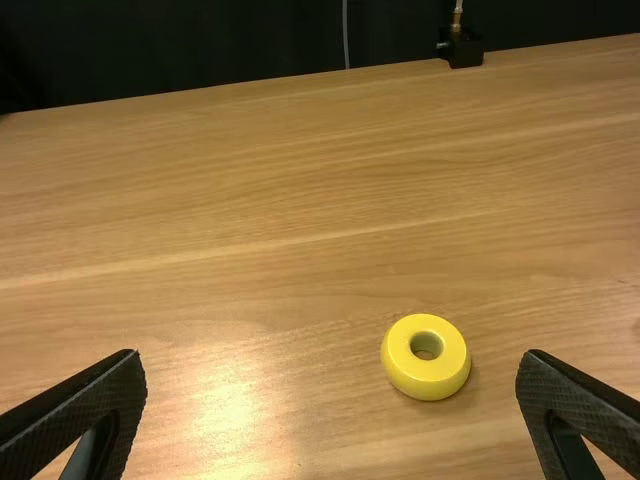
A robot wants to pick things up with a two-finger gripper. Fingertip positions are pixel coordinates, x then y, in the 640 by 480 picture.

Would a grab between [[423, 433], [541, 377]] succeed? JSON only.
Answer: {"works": false, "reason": "misses"}

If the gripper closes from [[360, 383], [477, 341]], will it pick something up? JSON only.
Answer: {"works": true}

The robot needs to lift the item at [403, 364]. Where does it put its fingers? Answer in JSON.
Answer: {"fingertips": [[364, 348], [487, 381]]}

